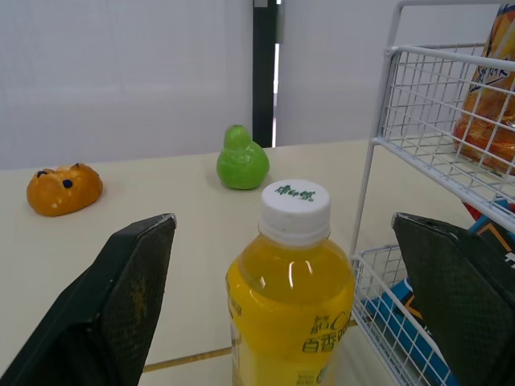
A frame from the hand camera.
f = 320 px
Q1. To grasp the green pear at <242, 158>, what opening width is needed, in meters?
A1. 0.071 meters

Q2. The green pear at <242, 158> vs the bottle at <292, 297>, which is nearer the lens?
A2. the bottle

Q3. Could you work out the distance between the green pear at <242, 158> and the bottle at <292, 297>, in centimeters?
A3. 31.3 centimeters

